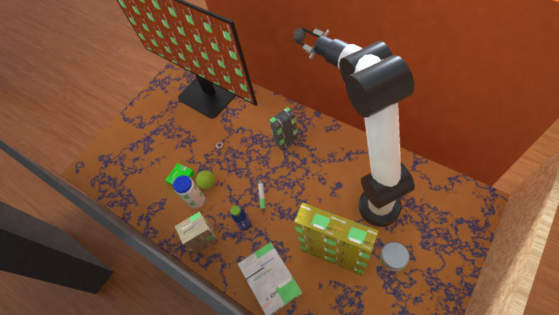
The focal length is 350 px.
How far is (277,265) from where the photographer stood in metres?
1.11

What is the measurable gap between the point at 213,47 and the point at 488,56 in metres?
0.86

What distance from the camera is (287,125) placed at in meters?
1.24

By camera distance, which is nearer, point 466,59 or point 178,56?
point 466,59

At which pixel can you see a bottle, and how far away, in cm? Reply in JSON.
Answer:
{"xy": [240, 218], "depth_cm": 111.3}

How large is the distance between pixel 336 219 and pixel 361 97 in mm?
305

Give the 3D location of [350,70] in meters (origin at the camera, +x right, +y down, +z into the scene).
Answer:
(0.189, -0.229, 0.932)

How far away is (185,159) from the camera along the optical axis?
1371 millimetres

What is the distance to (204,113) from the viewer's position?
1458mm

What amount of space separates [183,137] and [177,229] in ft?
1.49

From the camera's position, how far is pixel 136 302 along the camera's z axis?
80.31 inches

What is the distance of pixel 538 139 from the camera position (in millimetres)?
2221

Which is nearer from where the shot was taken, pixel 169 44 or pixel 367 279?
pixel 367 279

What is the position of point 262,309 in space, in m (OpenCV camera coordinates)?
(-0.050, 0.453, 1.052)

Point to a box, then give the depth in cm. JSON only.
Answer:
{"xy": [196, 233], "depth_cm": 108.6}

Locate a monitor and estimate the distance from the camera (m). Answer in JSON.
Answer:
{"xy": [194, 50], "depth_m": 1.229}

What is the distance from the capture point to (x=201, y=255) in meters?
1.18

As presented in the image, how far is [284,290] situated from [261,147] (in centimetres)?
53.3

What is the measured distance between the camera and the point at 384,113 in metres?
0.80

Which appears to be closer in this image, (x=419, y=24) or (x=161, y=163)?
(x=419, y=24)

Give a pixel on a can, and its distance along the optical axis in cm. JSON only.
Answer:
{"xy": [395, 256], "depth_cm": 106.6}
